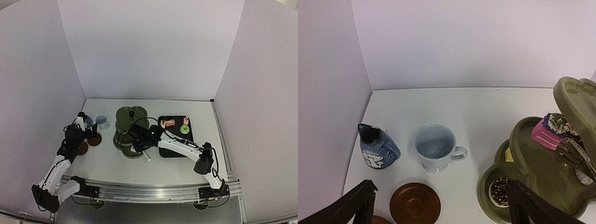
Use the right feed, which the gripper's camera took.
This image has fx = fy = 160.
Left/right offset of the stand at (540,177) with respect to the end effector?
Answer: right 157 millimeters
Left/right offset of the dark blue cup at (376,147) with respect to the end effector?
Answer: left 144 millimeters
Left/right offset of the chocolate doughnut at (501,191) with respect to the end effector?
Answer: right 124 millimeters
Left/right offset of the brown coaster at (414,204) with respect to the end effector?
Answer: left 60 millimeters
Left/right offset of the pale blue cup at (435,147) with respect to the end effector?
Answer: left 17 millimeters
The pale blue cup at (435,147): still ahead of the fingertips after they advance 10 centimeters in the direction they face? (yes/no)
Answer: yes
